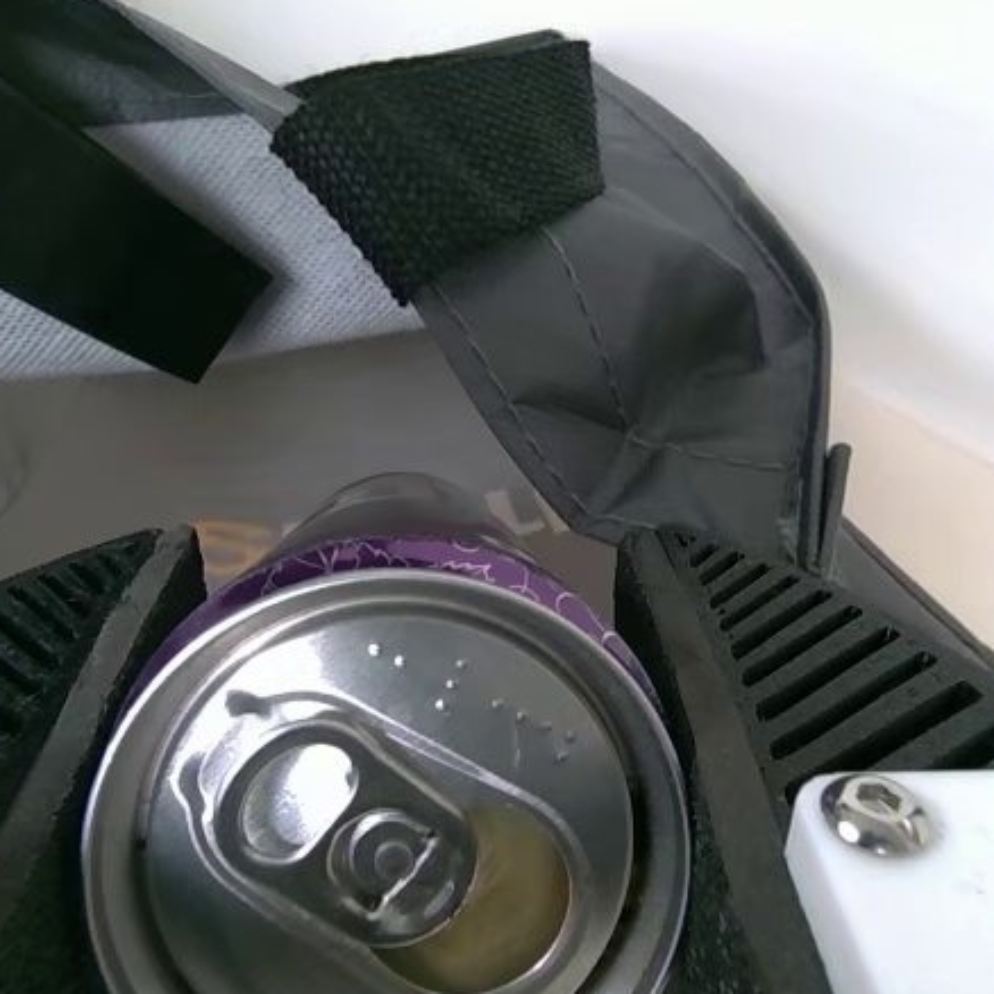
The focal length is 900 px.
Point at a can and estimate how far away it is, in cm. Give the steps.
Pixel: (384, 811)
Edge pixels: (105, 756), (672, 756)
Size in the image = 672 - 105 = 567 px
Physical size ≈ 5.2 cm
Depth = focal length × physical size / size in the image = 900 × 5.2 / 567 = 8.3 cm
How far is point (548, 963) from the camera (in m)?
0.081
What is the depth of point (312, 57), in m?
0.610
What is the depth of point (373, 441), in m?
0.426
